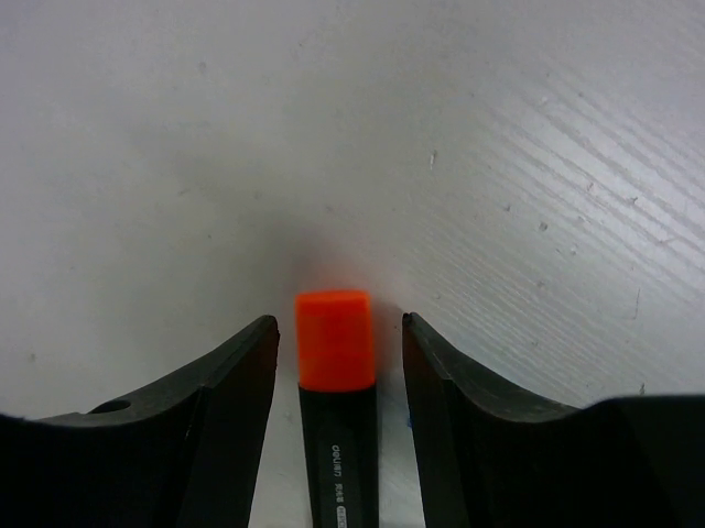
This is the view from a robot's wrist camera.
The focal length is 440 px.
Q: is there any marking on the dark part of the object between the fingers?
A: yes, there's small light-coloured lettering running lengthwise along it.
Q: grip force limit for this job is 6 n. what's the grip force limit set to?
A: 6 n
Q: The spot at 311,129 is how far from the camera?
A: ~6.0 inches
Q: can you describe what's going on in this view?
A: two black gripper fingers reach in from the bottom, on either side of a slim black object with a bright orange end. it sits against a pale, scuffed surface that's otherwise mostly empty.
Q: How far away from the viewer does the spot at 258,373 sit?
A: ~4.6 inches
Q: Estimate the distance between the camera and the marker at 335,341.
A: ~5.6 inches
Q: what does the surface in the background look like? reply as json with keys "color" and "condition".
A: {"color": "light grey", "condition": "scuffed with small specks"}
